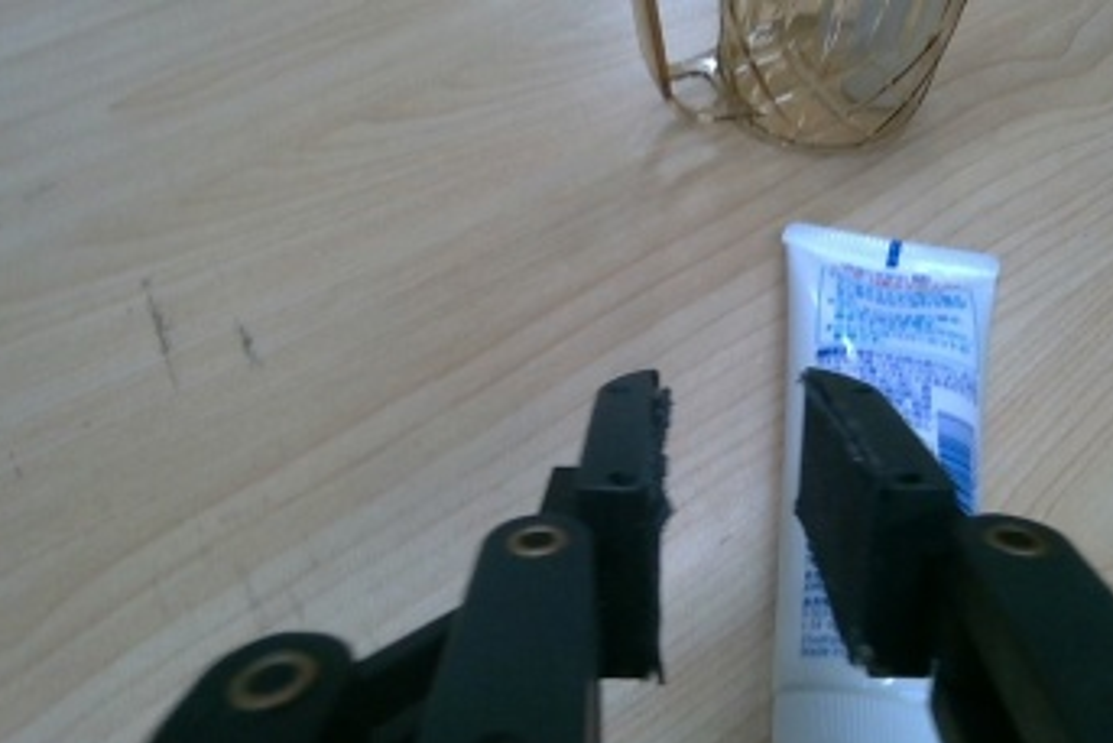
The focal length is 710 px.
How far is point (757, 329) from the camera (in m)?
0.203
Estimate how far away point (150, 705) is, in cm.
16.0
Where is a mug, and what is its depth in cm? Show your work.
Location: (819, 66)
Edges: (650, 74), (932, 74)
Span in pixels = 932 - 650 = 282 px
Physical span ≈ 8.7 cm
Distance = focal length * physical span / span in pixels = 710 * 8.7 / 282 = 21.9 cm
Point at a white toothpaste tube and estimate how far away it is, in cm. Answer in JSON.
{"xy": [890, 300], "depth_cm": 19.0}
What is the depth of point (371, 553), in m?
0.175
